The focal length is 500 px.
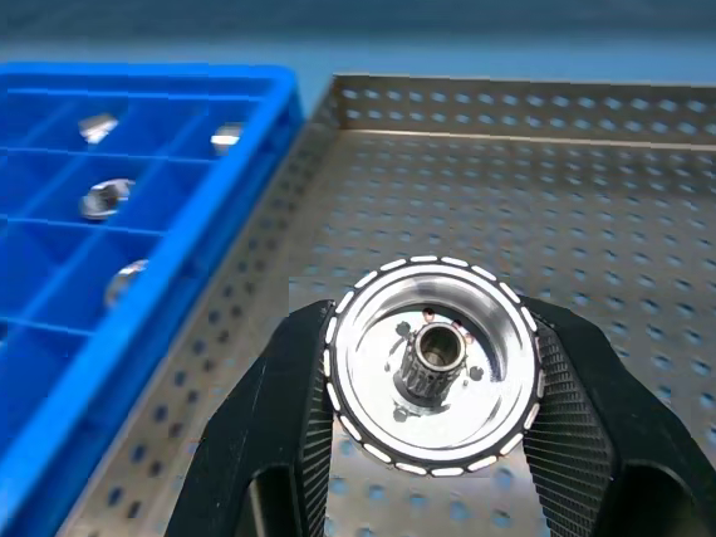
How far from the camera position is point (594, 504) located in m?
0.063

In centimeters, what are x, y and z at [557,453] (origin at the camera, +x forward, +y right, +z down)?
(7.4, 3.0, 2.7)

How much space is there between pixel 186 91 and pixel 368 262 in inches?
6.80

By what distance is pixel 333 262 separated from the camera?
285 mm

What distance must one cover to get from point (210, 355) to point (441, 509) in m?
0.117

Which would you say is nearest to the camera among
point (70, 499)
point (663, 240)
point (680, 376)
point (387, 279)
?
point (387, 279)

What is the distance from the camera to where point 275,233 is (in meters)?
0.283

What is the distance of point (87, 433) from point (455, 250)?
0.649ft

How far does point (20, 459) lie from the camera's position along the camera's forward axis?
15.7cm

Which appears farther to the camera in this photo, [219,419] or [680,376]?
[680,376]

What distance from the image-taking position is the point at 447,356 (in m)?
0.080

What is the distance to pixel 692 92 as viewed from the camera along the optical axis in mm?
296

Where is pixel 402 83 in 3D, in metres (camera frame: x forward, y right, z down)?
(0.338, 0.031, -0.127)

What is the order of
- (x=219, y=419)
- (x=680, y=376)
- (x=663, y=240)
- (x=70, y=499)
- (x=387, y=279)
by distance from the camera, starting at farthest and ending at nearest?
(x=663, y=240)
(x=680, y=376)
(x=70, y=499)
(x=387, y=279)
(x=219, y=419)

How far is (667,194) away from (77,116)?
0.396 m

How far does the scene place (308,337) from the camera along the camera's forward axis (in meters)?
0.080

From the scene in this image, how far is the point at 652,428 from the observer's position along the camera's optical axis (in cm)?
6.1

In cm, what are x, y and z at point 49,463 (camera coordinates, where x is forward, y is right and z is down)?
(15.9, -9.8, 6.2)

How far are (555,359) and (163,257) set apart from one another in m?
0.185

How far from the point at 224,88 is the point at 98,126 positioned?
0.321 ft

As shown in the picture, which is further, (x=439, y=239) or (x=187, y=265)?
(x=439, y=239)

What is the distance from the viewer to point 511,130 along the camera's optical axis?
0.341 metres
